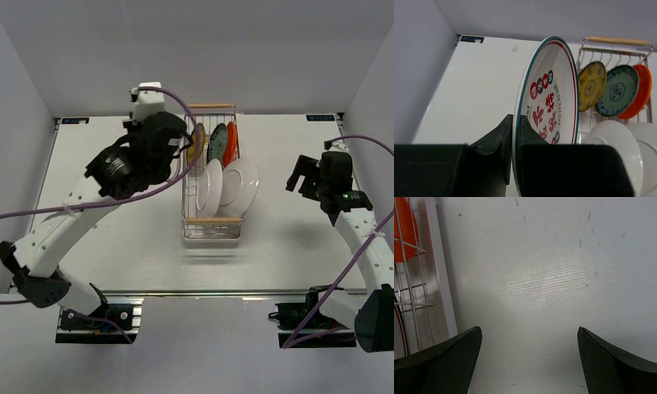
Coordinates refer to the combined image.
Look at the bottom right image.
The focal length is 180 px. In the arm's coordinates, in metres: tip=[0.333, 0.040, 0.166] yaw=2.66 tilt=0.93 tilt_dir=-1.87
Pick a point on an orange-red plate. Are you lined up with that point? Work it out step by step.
Orange-red plate: at (408, 227)
Going straight down, the gripper lands at: (555, 323)
Error right in the picture ≈ -0.209 m
Error up in the picture ≈ 0.143 m
Picture right, in the arm's axes = (cos(yaw), sin(yaw)) = (cos(2.66), sin(2.66)) = (-0.886, 0.463)
Picture up, in the arm's axes = (-sin(yaw), cos(yaw)) = (-0.463, -0.886)
Move = error right · picture right + error up · picture up = -0.209 · (-0.886, 0.463) + 0.143 · (-0.463, -0.886) = (0.119, -0.223) m
Target = tip + move = (0.333, 0.040) + (0.119, -0.223) = (0.452, -0.183) m
Length of the move = √(0.119² + (-0.223)²) = 0.253 m
Lined up (within 0.02 m)? 0.253 ≥ 0.02, so no
